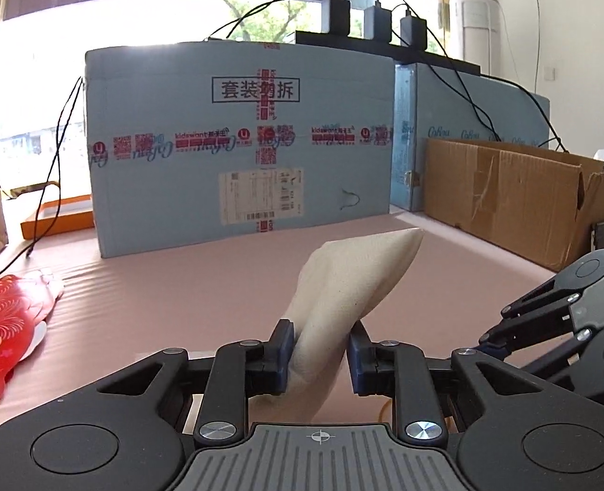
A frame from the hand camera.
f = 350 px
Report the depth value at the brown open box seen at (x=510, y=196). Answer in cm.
41.8 centimeters
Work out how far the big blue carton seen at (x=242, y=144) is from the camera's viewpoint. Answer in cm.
46.6 centimeters
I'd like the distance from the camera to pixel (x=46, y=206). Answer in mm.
658 millimeters
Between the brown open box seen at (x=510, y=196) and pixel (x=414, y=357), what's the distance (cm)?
42.5 centimeters
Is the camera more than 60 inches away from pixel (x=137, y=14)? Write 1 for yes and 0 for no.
1
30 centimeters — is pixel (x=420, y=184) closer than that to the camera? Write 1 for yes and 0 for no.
0
